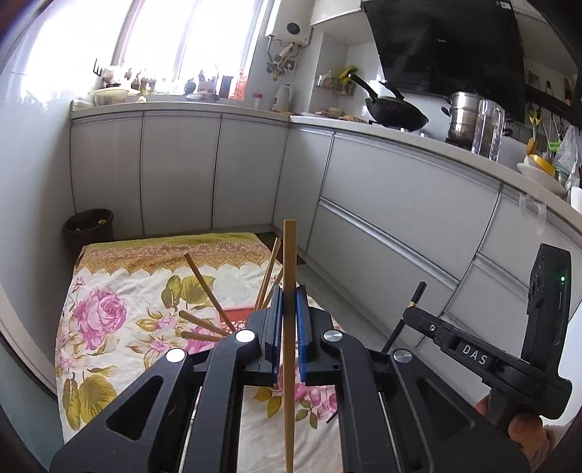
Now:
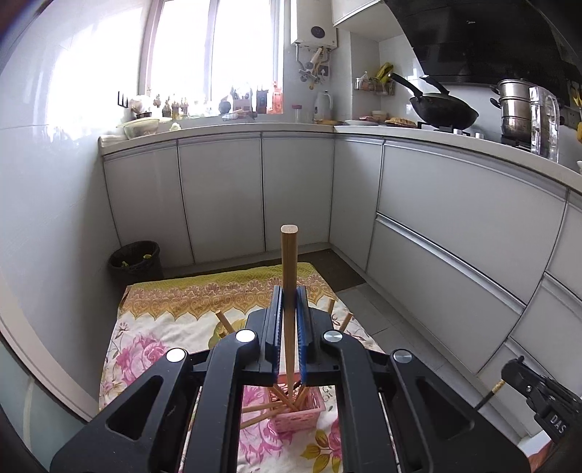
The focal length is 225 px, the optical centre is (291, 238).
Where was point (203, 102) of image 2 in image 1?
[171, 80]
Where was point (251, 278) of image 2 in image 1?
[201, 242]
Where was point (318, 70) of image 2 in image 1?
[285, 63]
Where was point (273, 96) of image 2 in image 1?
[237, 83]
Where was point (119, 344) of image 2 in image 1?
[76, 298]
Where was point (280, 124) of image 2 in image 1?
[240, 109]
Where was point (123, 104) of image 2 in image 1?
[97, 72]
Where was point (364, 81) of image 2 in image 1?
[326, 79]
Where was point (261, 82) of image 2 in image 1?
[228, 68]
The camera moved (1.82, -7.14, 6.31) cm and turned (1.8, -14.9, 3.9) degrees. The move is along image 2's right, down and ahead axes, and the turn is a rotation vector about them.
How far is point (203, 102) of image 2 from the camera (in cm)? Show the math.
Same point in image 1: (171, 80)
Lens distortion: too large to triangulate
Depth by eye ≈ 130.7 cm
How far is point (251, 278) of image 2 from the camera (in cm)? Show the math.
Same point in image 1: (201, 242)
Lens distortion: small
Corrected for the turn = (201, 242) rotated by (-1.8, 14.9, -3.9) degrees = (264, 252)
Parallax in y = 252 - 278 = -26 px
Pixels from centre = 252 - 238 = 14 px
Depth = (focal length * move down - pixels from centre * move ahead) / parallax = (225 * (-7.14) - 14 * 6.31) / (-26) = (-1606.5 - 88.34) / (-26) = -1694.84 / (-26) = 65.2 cm
